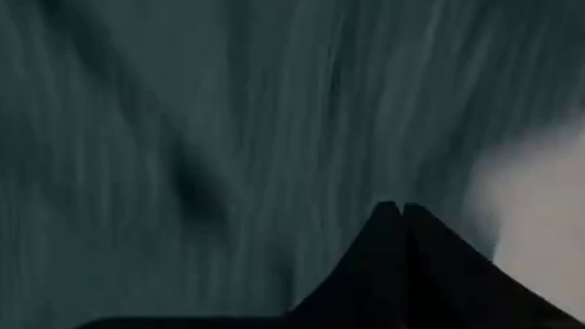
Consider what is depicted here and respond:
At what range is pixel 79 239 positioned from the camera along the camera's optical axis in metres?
0.199

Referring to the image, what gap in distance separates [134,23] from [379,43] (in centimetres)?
8.9

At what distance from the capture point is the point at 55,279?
20.5 cm

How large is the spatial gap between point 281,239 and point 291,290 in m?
0.023

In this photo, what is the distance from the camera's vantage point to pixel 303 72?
0.170 metres

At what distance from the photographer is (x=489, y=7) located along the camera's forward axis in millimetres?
153

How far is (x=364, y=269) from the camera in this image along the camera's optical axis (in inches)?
2.85

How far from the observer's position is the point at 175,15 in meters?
0.172

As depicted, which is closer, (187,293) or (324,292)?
(324,292)

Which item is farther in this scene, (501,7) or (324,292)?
(501,7)

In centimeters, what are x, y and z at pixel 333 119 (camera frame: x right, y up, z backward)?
(1.6, 1.6, -17.2)

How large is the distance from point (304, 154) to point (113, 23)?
8.4cm

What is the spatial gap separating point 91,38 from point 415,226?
0.143m

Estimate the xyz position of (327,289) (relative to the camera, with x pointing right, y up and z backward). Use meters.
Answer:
(0.005, -0.018, -0.067)

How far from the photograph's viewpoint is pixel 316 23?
0.540 ft

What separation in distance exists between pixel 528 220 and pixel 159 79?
149mm

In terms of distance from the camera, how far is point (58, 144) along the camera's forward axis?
0.188m

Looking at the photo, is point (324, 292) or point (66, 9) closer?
point (324, 292)

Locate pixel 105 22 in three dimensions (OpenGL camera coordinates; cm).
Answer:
(-6.7, 5.2, -17.5)

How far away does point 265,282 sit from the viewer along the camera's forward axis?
194 millimetres

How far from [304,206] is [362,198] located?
2.3 centimetres
